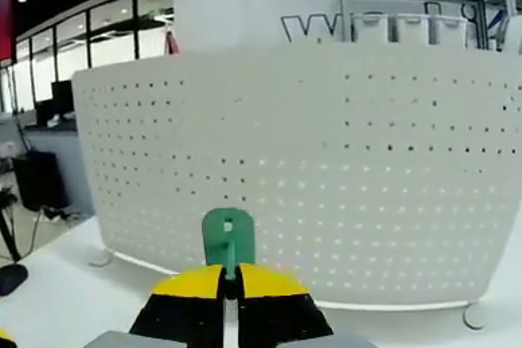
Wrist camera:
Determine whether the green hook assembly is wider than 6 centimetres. nope
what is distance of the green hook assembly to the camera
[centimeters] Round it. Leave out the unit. 13
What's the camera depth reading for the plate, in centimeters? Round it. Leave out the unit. 32
